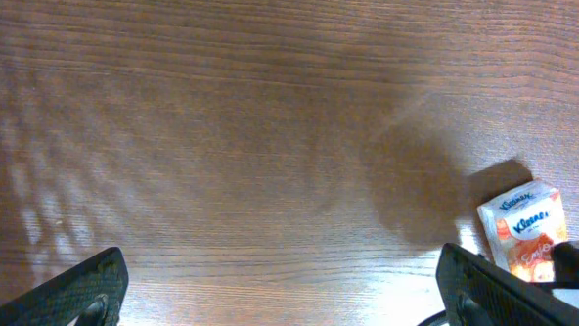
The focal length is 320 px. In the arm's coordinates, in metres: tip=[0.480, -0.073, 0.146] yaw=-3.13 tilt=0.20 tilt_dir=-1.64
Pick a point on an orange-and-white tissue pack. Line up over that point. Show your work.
Orange-and-white tissue pack: at (521, 216)
Where the gripper would land: (279, 143)
Offset right in the image ≈ 0.177 m
Offset up in the image ≈ -0.046 m
Image right, in the arm's axes = (cos(yaw), sin(yaw)) = (cos(-3.13), sin(-3.13)) = (-1.000, -0.012)
Image up, in the arm's axes = (-sin(yaw), cos(yaw)) = (0.012, -1.000)
Move = offset right * image right + offset up * image up = 0.177 * (-1.000, -0.012) + (-0.046) * (0.012, -1.000) = (-0.178, 0.044) m
Goal = tip + move = (0.480, -0.073) + (-0.178, 0.044) = (0.302, -0.029) m
Distance to move = sqrt((-0.178)^2 + 0.044^2) = 0.183 m
Lined up to begin with (within 0.02 m)? 0.183 >= 0.02, so no
